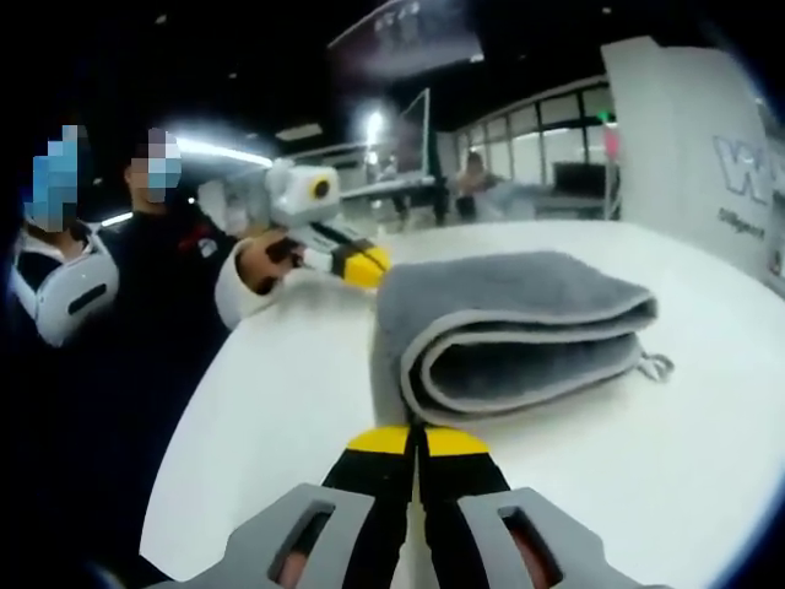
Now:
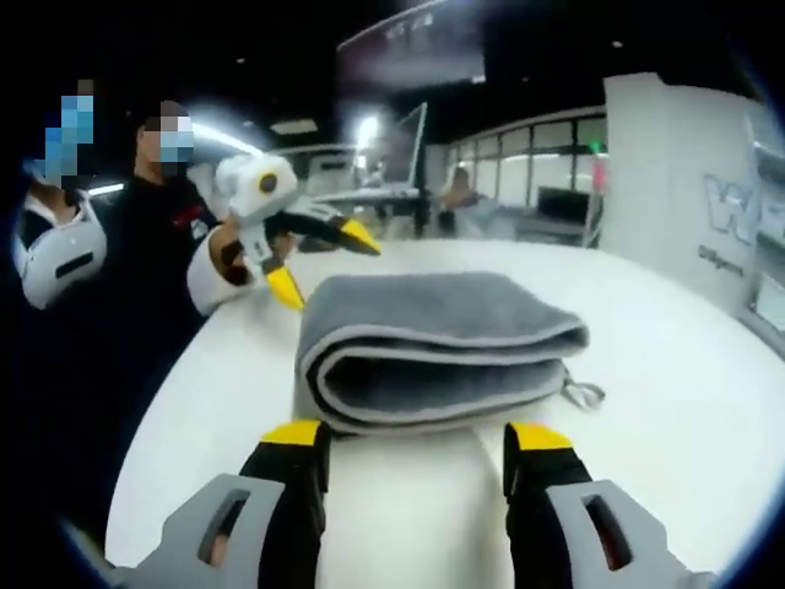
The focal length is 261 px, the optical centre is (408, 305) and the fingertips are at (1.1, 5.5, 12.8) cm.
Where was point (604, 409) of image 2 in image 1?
[674, 380]
